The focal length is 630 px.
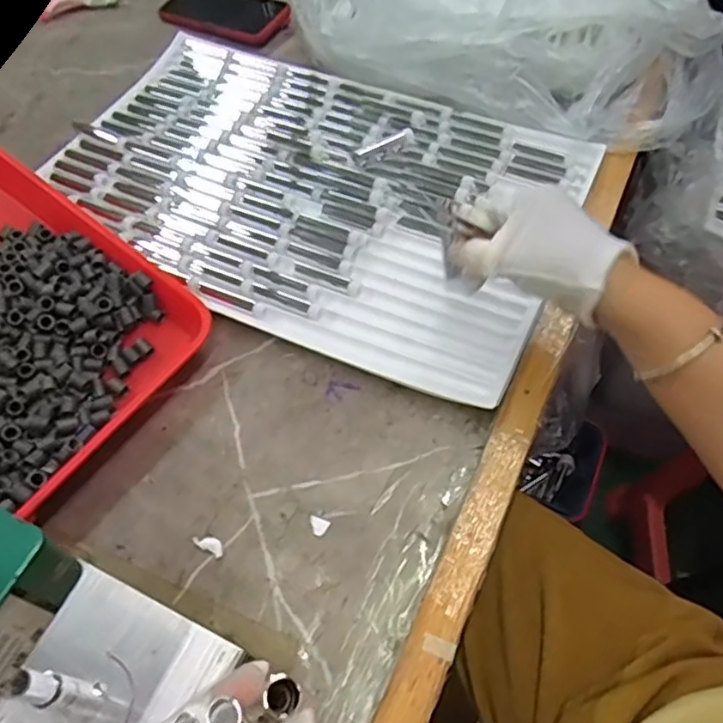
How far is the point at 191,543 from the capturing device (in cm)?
43.8

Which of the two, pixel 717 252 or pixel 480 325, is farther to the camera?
pixel 717 252

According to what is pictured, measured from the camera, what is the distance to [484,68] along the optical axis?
62.2 cm

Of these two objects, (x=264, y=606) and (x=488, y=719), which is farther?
(x=488, y=719)

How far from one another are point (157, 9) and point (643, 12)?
0.58m

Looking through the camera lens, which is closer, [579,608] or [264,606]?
[264,606]

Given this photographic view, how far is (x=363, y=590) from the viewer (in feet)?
1.37

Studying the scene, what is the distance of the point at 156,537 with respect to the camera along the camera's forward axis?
1.449ft

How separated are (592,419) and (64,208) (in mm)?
885

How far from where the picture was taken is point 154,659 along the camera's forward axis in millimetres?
354

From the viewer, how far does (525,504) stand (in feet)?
1.92

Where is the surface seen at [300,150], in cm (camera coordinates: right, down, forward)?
(-5.9, -20.4, 61.3)

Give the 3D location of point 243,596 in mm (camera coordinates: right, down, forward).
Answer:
(-78, 155, 418)

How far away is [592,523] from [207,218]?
876 mm

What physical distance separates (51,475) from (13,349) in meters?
0.12

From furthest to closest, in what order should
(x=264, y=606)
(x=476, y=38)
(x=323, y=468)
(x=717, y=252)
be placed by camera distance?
1. (x=717, y=252)
2. (x=476, y=38)
3. (x=323, y=468)
4. (x=264, y=606)

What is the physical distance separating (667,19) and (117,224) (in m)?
0.55

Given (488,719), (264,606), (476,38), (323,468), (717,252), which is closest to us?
(264,606)

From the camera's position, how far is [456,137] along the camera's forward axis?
2.064 ft

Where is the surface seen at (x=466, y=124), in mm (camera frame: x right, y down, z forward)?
(106, -239, 638)

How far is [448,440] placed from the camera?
1.560 feet

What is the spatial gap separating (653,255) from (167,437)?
60.0cm

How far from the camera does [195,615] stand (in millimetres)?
409
